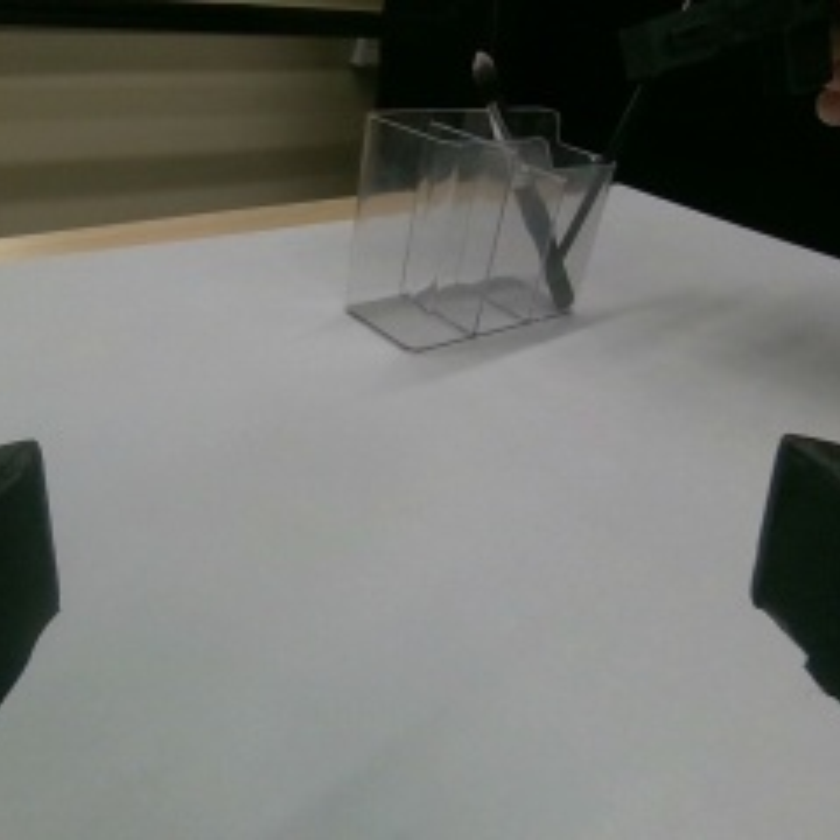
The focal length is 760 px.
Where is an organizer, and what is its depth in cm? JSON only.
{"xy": [481, 201], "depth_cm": 34.3}
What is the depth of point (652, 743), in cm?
19.5
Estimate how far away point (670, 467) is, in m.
0.31
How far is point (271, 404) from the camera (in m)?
0.32
